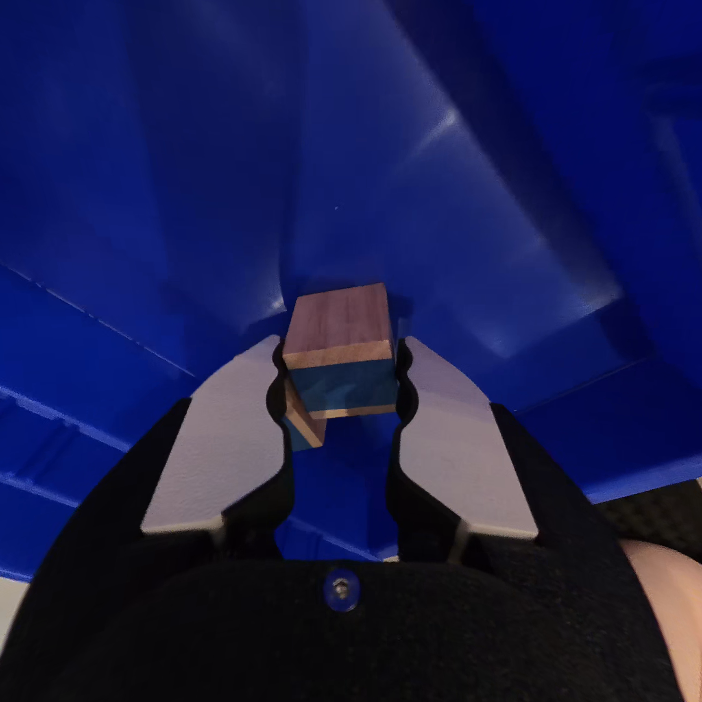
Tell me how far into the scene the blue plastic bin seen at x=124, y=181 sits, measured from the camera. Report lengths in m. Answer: ~0.121 m
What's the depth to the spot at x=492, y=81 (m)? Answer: ~0.099 m
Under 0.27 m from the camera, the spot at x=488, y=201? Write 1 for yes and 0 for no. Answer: 1
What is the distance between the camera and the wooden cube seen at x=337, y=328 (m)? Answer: ~0.121 m
